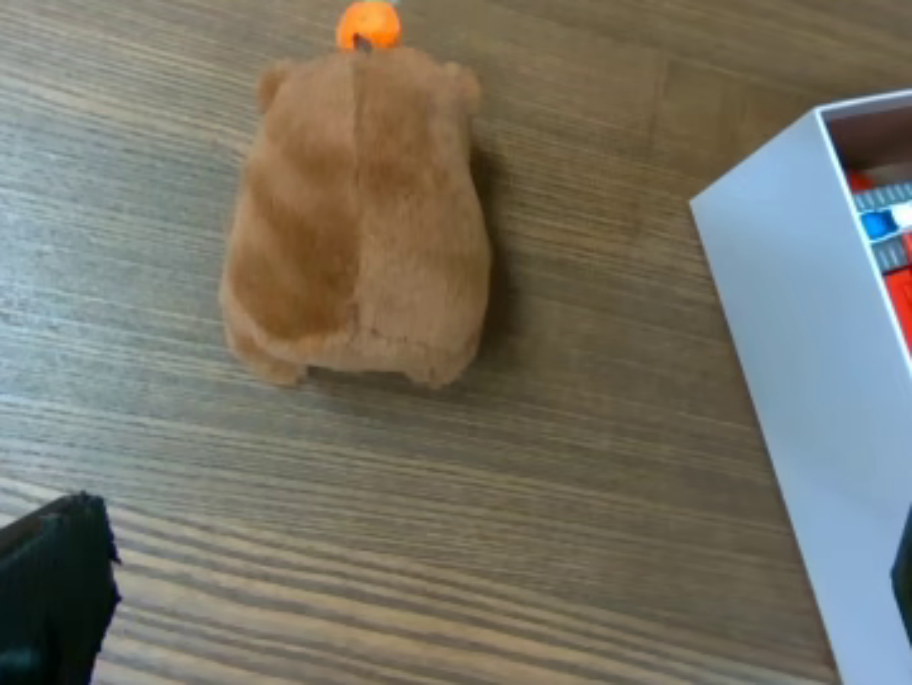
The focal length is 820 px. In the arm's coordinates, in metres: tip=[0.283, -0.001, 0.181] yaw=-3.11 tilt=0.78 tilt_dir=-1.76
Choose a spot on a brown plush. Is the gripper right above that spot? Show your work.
Brown plush: at (360, 246)
Where the gripper would land: (381, 514)
Error right in the picture ≈ -0.015 m
Error up in the picture ≈ 0.068 m
Picture right, in the arm's axes = (cos(yaw), sin(yaw)) = (cos(-3.11), sin(-3.11)) = (-1.000, -0.032)
Picture up, in the arm's axes = (-sin(yaw), cos(yaw)) = (0.032, -1.000)
Move = error right · picture right + error up · picture up = -0.015 · (-1.000, -0.032) + 0.068 · (0.032, -1.000) = (0.017, -0.068) m
Goal = tip + move = (0.283, -0.001) + (0.017, -0.068) = (0.300, -0.069) m
Length of the move = √(0.017² + (-0.068)²) = 0.070 m
Lined up (within 0.02 m)? 0.070 ≥ 0.02, so no
